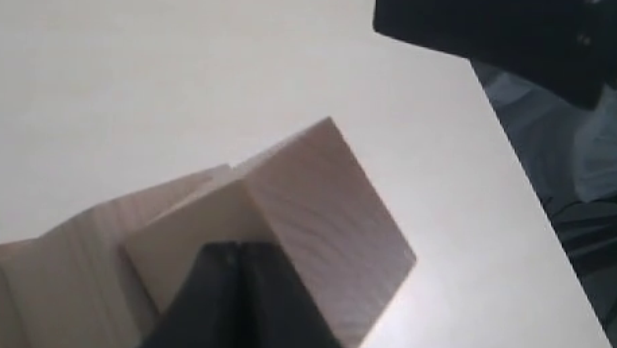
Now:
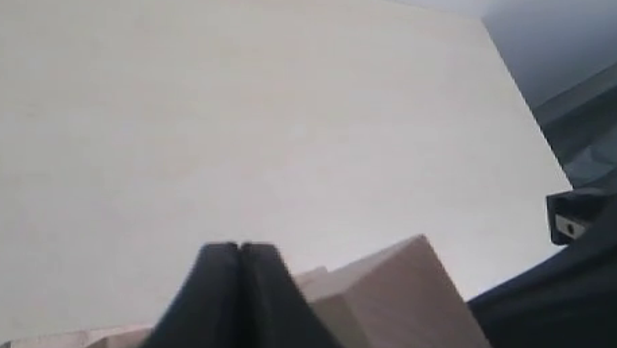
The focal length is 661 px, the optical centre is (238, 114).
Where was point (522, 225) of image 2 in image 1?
[442, 141]
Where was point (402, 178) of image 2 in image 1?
[326, 95]
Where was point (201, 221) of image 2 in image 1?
[114, 139]
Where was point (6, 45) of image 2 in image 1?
out of view
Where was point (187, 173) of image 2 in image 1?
[99, 88]
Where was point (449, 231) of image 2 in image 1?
[372, 147]
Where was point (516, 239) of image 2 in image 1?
[436, 154]
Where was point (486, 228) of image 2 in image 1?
[408, 144]
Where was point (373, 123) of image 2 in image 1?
[298, 39]
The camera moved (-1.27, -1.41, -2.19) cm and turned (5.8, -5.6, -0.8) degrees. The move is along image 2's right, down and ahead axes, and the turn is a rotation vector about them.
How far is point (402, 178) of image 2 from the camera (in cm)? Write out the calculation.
Match in image 1: (326, 95)
Lens distortion: small
With the camera's turn undone = (326, 95) rotated by (-5.8, 5.6, 0.8) degrees = (393, 164)
Parallax in y = 164 - 178 = -14 px
Pixels from centre = 164 - 114 = 50 px
Depth = (focal length * move down - pixels from centre * move ahead) / parallax = (661 * (-1.41) - 50 * (-2.19)) / (-14) = (-932.01 - (-109.5)) / (-14) = -822.51 / (-14) = 58.8 cm
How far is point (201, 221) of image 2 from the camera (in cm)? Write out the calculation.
Match in image 1: (114, 139)
Lens distortion: small
With the camera's turn undone = (114, 139) rotated by (-5.8, 5.6, 0.8) degrees = (178, 204)
Parallax in x = 178 - 201 = -23 px
Pixels from centre = 178 - 238 = -60 px
Depth = (focal length * move right - pixels from centre * move ahead) / parallax = (661 * (-1.27) - (-60) * (-2.19)) / (-23) = (-839.47 - 131.4) / (-23) = -970.87 / (-23) = 42.2 cm
